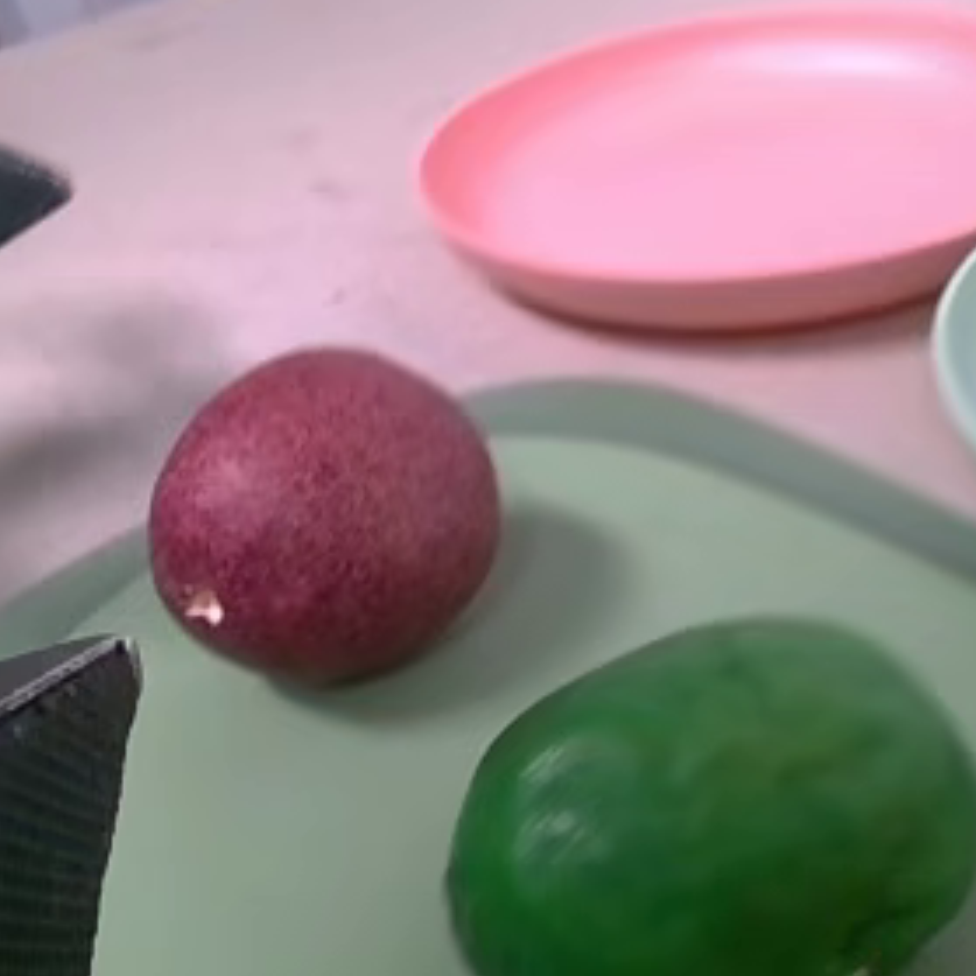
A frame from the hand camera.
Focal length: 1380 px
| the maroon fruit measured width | 57 mm |
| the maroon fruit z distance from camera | 230 mm |
